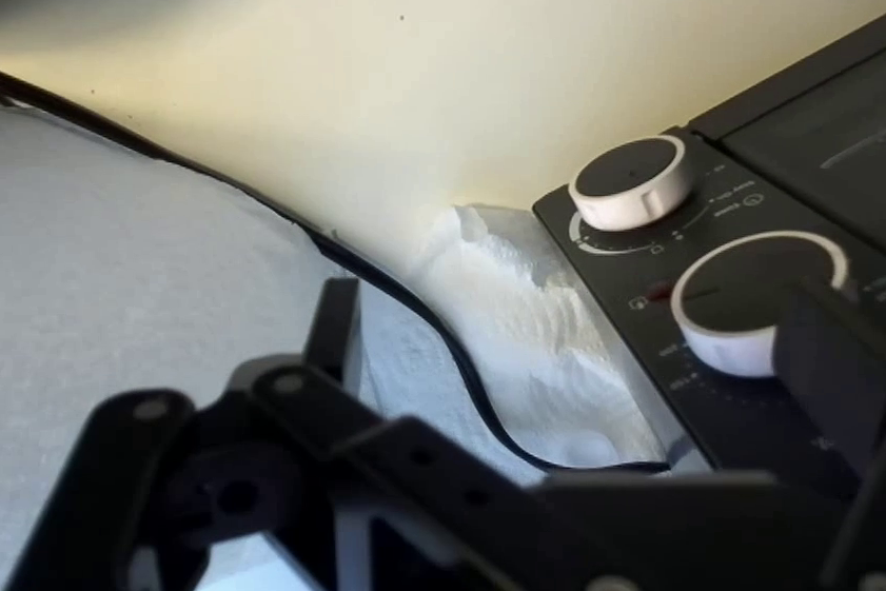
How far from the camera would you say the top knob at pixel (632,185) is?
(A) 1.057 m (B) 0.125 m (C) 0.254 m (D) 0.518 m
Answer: (C) 0.254 m
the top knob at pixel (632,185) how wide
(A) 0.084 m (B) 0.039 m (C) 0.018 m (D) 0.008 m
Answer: (B) 0.039 m
